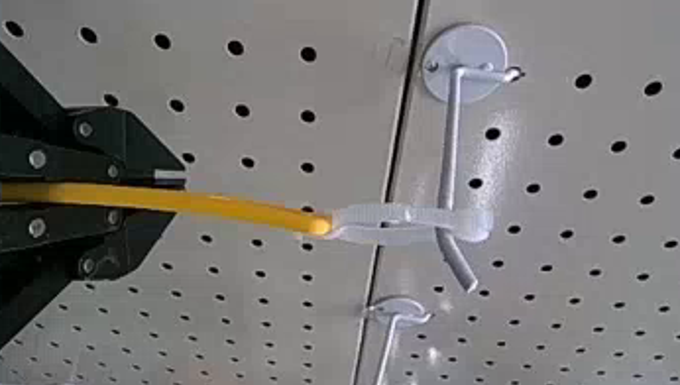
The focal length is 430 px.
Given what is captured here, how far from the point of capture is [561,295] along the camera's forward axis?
0.853 feet

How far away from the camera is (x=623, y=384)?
328 millimetres

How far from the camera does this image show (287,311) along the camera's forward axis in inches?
11.54

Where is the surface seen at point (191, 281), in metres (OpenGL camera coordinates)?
(-0.095, -0.058, -0.277)

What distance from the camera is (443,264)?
0.249 metres

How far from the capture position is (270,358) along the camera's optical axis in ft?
1.117

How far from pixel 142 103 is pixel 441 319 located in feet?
0.729

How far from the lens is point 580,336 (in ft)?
0.947

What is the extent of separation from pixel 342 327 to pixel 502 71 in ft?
0.684

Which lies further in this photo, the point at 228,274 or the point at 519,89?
the point at 228,274

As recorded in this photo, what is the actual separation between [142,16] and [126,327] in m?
0.244

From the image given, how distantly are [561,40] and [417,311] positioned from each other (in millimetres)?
184

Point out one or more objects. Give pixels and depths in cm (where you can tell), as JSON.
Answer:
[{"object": "white peg hook", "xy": [451, 144], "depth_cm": 13.7}, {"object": "yellow handle", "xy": [244, 211]}]

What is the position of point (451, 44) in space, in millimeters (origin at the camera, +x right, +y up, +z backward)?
(42, 56, -160)

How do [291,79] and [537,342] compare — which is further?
[537,342]

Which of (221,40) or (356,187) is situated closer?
(221,40)

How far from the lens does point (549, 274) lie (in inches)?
9.72

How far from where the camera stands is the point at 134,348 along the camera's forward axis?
0.344m
